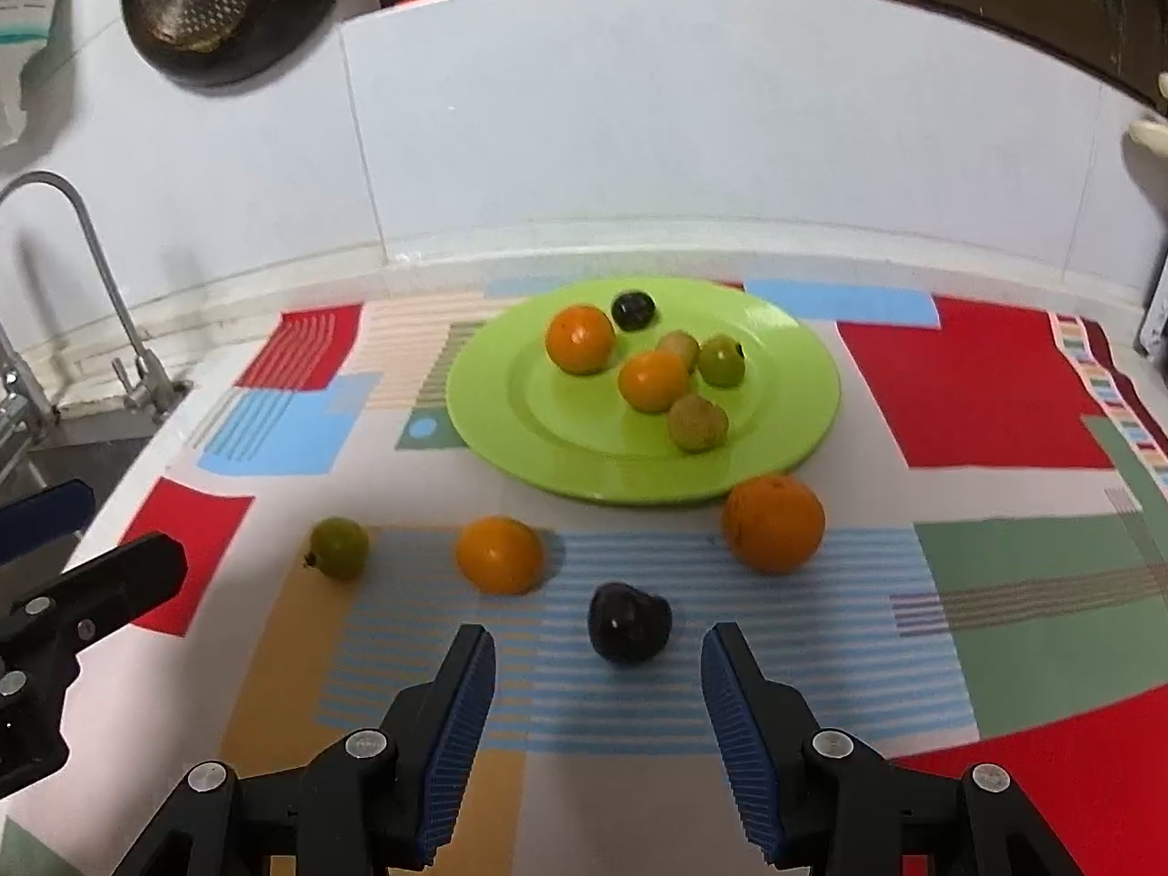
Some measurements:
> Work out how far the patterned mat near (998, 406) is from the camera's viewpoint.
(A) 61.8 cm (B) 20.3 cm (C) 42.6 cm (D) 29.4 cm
(D) 29.4 cm
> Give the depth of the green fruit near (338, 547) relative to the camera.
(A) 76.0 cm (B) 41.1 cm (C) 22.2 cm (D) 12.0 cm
(C) 22.2 cm
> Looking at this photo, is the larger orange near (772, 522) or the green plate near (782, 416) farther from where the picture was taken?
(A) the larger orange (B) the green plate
(B) the green plate
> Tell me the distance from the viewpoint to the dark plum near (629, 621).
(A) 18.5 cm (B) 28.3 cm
(A) 18.5 cm
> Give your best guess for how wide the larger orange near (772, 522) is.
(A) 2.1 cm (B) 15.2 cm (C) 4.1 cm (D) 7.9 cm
(C) 4.1 cm
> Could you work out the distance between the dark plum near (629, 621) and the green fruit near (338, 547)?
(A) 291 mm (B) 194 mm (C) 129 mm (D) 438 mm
(C) 129 mm
